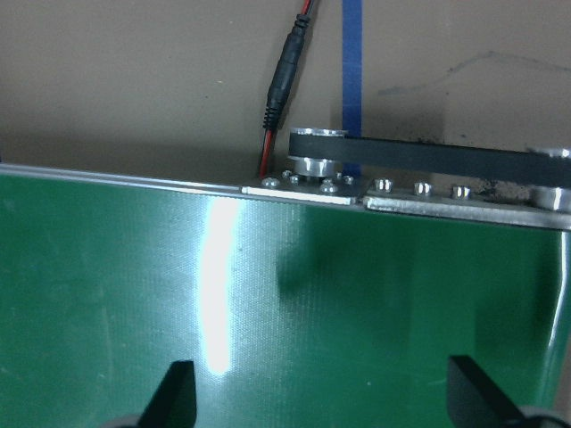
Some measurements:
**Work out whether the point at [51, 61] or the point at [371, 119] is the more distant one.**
the point at [51, 61]

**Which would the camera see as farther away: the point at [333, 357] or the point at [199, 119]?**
the point at [199, 119]

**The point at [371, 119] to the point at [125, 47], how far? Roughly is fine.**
around 0.15 m

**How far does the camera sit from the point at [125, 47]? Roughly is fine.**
around 0.24 m

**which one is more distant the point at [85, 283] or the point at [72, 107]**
the point at [72, 107]

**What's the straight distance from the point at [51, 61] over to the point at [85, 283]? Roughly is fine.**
around 0.15 m

